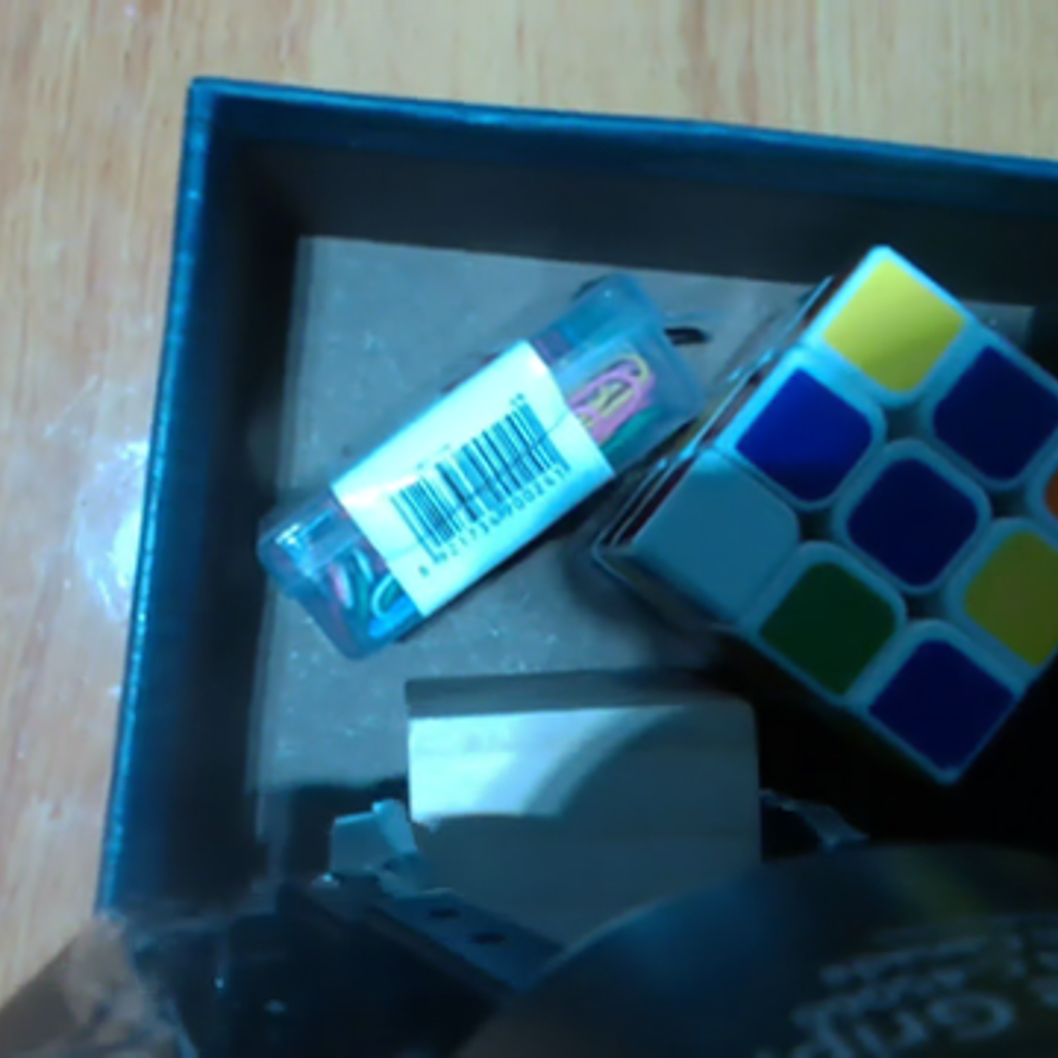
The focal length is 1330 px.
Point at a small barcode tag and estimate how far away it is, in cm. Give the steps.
Location: (504, 468)
Edges: (415, 536), (544, 433)
Span in pixels = √((544 − 415)² + (536 − 433)²) = 165 px
Physical span ≈ 2.4 cm
Depth = focal length × physical span ÷ span in pixels = 1330 × 2.4 ÷ 165 = 19.3 cm
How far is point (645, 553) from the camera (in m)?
0.190
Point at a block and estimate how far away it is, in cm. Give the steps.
Location: (915, 509)
Edges: (861, 477), (960, 551)
Span in pixels = √((960 − 861)² + (551 − 477)²) = 124 px
Physical span ≈ 1.7 cm
Depth = focal length × physical span ÷ span in pixels = 1330 × 1.7 ÷ 124 = 18.2 cm
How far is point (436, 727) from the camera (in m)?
0.192
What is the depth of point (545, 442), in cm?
19.3
